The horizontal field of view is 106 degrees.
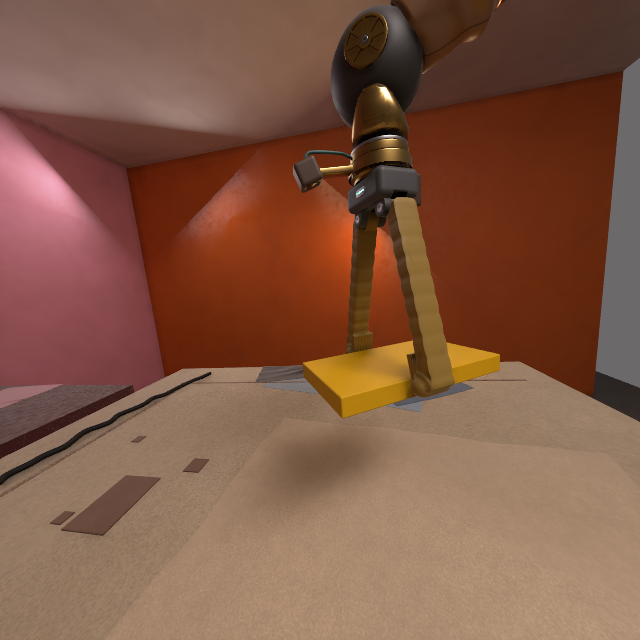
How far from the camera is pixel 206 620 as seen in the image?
0.284m

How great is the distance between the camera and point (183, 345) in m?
2.528

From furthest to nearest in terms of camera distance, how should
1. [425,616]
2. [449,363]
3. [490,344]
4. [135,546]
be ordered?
[490,344] → [135,546] → [425,616] → [449,363]

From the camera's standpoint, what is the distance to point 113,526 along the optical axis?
0.413 meters

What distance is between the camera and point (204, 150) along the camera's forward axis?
212.7 cm

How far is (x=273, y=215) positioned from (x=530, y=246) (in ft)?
6.975

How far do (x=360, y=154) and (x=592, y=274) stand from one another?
2597 mm

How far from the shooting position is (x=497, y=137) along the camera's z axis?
5.875 feet

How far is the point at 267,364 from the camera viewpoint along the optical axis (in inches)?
94.56

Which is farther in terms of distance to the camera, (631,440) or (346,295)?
(346,295)

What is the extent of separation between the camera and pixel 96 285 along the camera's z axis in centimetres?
200.0

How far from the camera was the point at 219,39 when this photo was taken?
120.5cm

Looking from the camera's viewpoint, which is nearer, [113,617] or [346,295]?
[113,617]

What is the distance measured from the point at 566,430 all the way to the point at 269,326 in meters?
2.083

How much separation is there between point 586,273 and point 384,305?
152.5 centimetres

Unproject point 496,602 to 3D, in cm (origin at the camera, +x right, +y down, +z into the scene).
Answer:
(20.7, 33.1, 27.9)

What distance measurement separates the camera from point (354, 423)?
0.656 m

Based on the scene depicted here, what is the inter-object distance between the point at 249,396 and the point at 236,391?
8.5 centimetres

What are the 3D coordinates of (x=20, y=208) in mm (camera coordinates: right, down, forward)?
(-1980, -737, 1573)

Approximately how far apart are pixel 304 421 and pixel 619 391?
2883mm

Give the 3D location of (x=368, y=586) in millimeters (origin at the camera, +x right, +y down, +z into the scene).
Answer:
(62, 340, 303)

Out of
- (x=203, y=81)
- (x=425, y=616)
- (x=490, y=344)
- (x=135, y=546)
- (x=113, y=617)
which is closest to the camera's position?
(x=425, y=616)

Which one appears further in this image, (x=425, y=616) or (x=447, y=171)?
(x=447, y=171)
